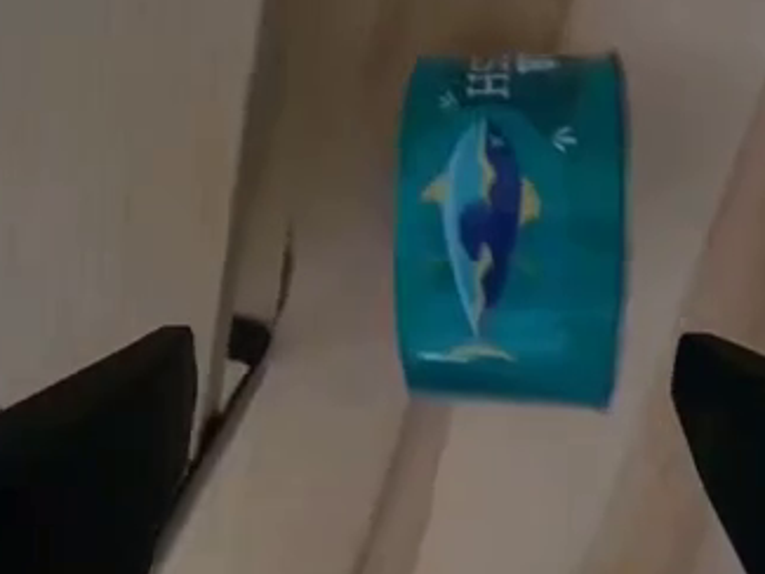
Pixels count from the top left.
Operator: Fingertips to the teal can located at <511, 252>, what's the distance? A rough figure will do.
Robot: About 2 cm from the teal can located at <511, 252>.
